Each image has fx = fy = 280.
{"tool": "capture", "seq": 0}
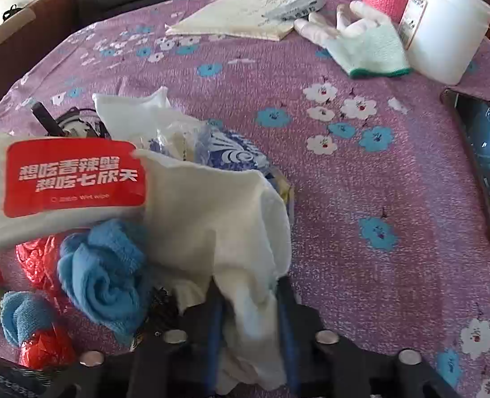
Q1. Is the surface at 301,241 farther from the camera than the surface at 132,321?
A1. yes

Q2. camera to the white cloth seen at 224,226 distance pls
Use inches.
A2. 4.0

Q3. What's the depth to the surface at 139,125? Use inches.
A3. 5.8

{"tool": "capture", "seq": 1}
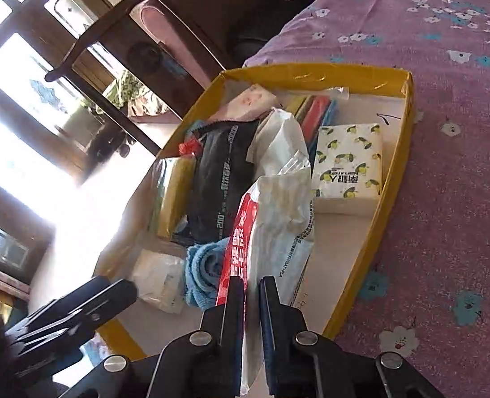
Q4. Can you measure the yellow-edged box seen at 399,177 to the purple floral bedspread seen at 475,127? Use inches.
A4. 4.0

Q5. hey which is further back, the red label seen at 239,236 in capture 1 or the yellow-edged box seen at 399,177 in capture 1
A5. yellow-edged box

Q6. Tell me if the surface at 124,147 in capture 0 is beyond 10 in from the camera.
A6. no

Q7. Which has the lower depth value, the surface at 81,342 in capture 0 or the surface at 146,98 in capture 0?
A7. surface at 81,342 in capture 0

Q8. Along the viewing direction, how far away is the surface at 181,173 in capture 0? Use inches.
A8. 4.2

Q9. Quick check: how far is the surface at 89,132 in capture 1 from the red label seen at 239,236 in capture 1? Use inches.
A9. 124.4

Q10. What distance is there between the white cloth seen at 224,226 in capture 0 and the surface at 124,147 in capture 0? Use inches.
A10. 2.8

